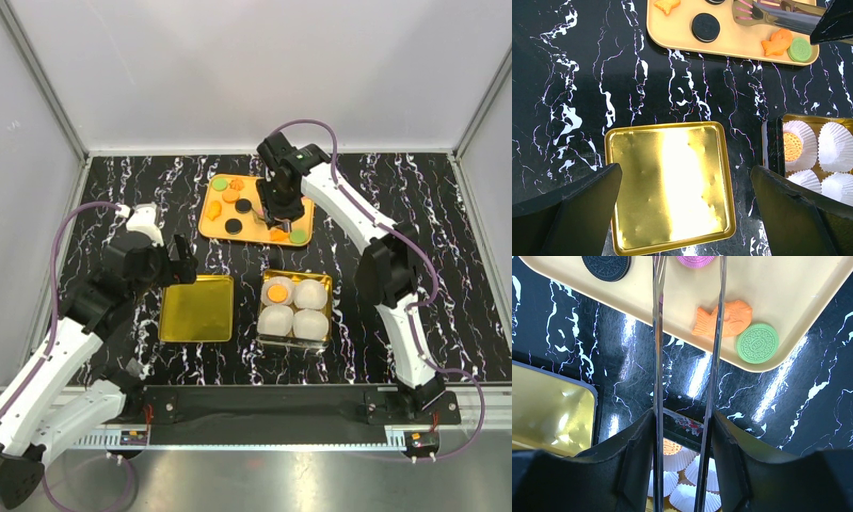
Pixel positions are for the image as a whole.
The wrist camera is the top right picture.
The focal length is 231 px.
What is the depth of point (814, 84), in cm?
41.8
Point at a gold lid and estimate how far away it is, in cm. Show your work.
Location: (668, 187)
Endpoints: (664, 124), (675, 248)
Size in pixels = √((675 - 664)² + (248 - 124)²) = 124 px
True size ≈ 18.0 cm
Distance from the camera = focal length · true size / size in pixels = 231 · 18.0 / 124 = 33.5 cm
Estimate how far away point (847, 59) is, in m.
0.443
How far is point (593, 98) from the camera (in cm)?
32.9
